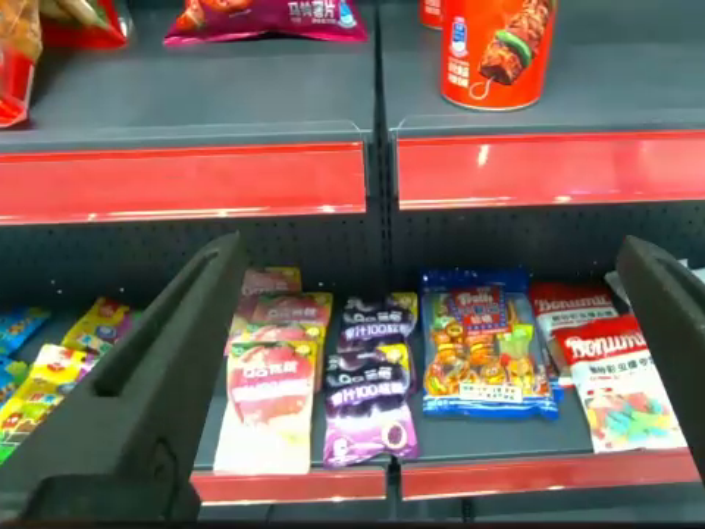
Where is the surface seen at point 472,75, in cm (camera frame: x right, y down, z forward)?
(7.2, -11.3, 28.2)

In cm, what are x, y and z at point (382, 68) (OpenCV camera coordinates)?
(2.3, -14.6, 35.7)

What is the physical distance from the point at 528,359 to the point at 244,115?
18.65 inches

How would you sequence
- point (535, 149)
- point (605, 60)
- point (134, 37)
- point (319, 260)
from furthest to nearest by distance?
point (319, 260) → point (134, 37) → point (605, 60) → point (535, 149)

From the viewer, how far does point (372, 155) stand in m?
0.279

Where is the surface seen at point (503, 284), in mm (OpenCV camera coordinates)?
(228, 30, 703)

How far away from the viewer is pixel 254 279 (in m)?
0.755

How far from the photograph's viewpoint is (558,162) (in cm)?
26.4

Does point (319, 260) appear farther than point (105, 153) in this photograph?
Yes

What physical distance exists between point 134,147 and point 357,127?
5.11 inches

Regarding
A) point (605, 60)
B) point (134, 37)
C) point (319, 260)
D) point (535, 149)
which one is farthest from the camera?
point (319, 260)

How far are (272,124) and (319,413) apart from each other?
41.5cm

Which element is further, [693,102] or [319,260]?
[319,260]

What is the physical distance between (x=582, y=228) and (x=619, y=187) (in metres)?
0.480

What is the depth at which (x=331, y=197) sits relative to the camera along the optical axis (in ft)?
0.918

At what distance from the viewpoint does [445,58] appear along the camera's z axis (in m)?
0.295

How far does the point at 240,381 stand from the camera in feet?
2.062

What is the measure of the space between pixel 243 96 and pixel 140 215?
106mm

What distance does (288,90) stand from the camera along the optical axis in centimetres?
33.5

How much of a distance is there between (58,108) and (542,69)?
1.050ft

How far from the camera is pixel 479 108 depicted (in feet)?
0.947

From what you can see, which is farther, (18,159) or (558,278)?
(558,278)

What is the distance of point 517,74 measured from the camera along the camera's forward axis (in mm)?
273
